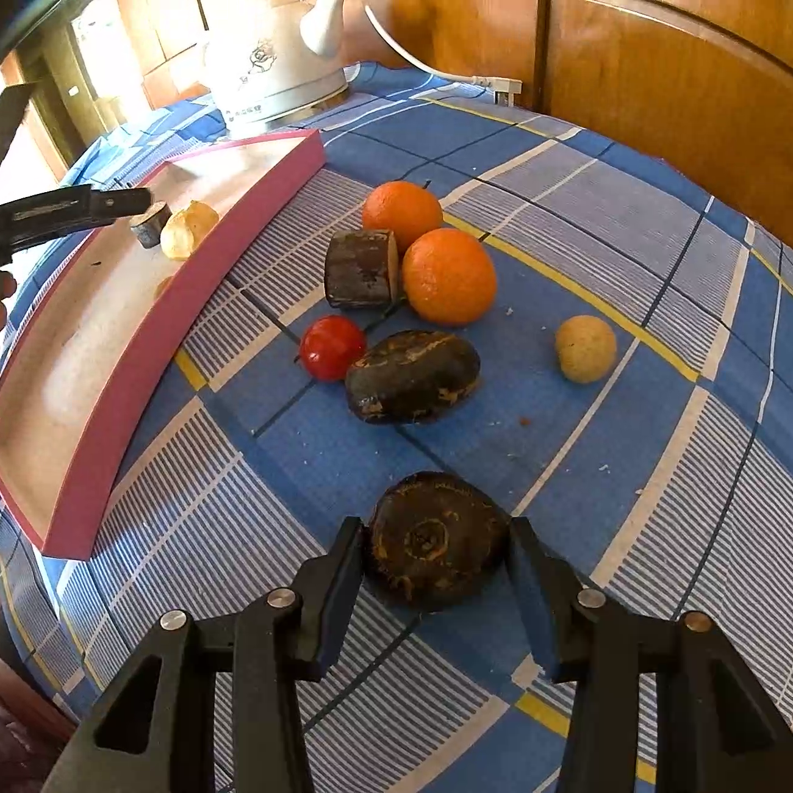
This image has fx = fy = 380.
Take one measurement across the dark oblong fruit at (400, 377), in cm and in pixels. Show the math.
Physical size ≈ 4.4 cm
Opposite edges: (345, 388), (480, 362)
Size in the image = sqrt((480 - 345)^2 + (388 - 362)^2) = 137 px
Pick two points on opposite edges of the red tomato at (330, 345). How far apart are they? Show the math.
Physical size ≈ 2.7 cm
Opposite edges: (309, 374), (351, 320)
Size in the image = sqrt((351 - 309)^2 + (374 - 320)^2) = 68 px
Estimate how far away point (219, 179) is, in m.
0.23
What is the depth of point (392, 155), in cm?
22.1
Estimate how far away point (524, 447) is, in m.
0.14
